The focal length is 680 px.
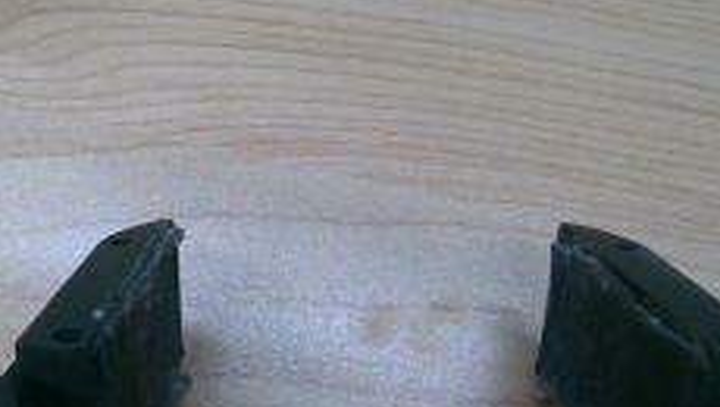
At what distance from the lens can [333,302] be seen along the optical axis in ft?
0.365

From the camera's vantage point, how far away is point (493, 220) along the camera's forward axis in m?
0.122

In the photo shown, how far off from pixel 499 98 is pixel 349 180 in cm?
3.6

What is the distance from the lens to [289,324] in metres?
0.108

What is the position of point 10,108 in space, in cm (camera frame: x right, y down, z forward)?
(-6.8, -1.9, 12.8)

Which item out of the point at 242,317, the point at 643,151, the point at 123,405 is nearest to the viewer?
the point at 123,405

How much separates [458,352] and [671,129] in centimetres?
6.4

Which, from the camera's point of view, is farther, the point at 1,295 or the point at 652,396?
the point at 1,295

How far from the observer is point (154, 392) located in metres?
0.075

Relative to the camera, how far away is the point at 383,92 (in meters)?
0.137

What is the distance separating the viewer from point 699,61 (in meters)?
0.147

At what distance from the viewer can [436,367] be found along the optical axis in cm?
10.6

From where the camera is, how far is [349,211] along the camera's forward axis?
0.121m

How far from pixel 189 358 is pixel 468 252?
0.050 metres

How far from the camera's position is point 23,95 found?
130mm

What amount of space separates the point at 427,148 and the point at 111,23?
72 mm

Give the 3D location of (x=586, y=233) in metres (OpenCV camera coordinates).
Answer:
(0.030, 0.004, 0.092)

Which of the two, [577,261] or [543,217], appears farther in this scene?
[543,217]

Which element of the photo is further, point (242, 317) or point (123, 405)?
point (242, 317)

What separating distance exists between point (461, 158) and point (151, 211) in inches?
2.26

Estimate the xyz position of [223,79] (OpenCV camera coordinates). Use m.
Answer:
(-0.027, -0.024, 0.136)

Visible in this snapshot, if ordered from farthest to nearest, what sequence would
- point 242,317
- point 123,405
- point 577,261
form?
1. point 242,317
2. point 577,261
3. point 123,405

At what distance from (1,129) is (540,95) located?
0.342ft
